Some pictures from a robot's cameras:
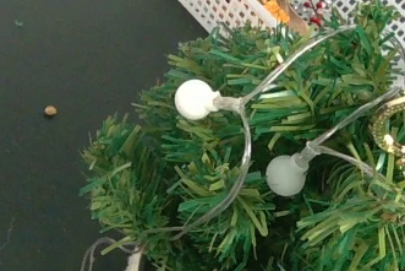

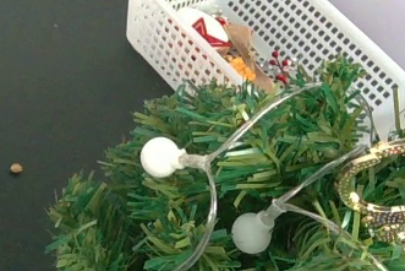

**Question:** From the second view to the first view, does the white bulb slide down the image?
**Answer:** No

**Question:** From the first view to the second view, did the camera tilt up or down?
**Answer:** Up

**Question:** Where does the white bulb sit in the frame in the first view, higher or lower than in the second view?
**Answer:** Higher

